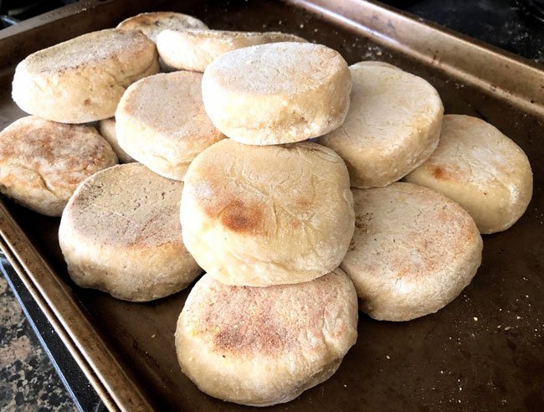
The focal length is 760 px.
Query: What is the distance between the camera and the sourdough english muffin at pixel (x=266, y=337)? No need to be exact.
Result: 14 inches
